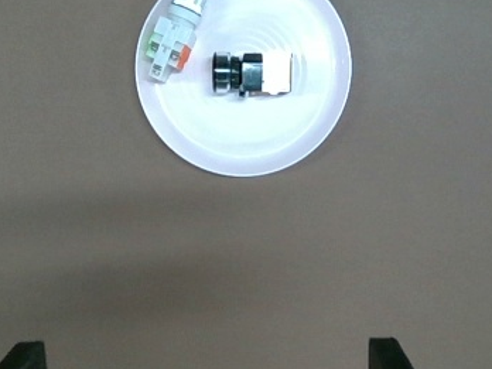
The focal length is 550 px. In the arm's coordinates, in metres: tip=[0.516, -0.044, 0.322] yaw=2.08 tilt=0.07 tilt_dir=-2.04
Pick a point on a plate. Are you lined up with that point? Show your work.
Plate: at (255, 139)
Going straight down, the gripper lands at: (241, 195)
Error right in the picture ≈ 0.012 m
Error up in the picture ≈ 0.050 m
Picture right, in the arm's axes = (cos(yaw), sin(yaw)) = (cos(2.08), sin(2.08)) = (-0.487, 0.873)
Picture up, in the arm's axes = (-sin(yaw), cos(yaw)) = (-0.873, -0.487)
Move = error right · picture right + error up · picture up = 0.012 · (-0.487, 0.873) + 0.050 · (-0.873, -0.487) = (-0.049, -0.014) m
New position = tip + move = (0.516, -0.044) + (-0.049, -0.014) = (0.467, -0.058) m
Length of the move = √((-0.049)² + (-0.014)²) = 0.051 m
Lined up (within 0.02 m)? 0.051 ≥ 0.02, so no
